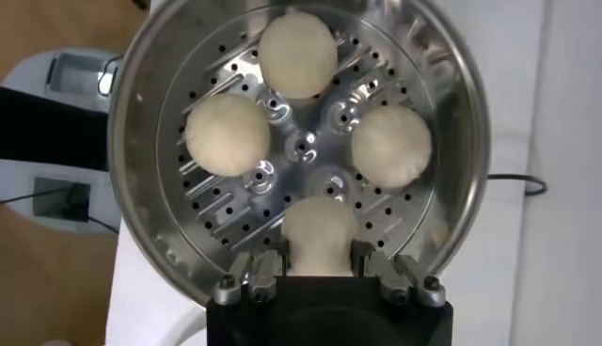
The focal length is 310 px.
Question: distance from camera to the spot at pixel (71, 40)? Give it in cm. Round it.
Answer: approximately 116 cm

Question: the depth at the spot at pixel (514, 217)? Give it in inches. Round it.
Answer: approximately 18 in

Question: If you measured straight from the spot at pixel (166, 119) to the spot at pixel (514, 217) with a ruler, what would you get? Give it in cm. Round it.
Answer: approximately 50 cm

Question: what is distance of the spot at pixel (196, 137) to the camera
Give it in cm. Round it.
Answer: approximately 26 cm

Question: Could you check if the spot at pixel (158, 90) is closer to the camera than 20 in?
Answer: yep

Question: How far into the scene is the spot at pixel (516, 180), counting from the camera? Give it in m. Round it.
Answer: approximately 0.46 m

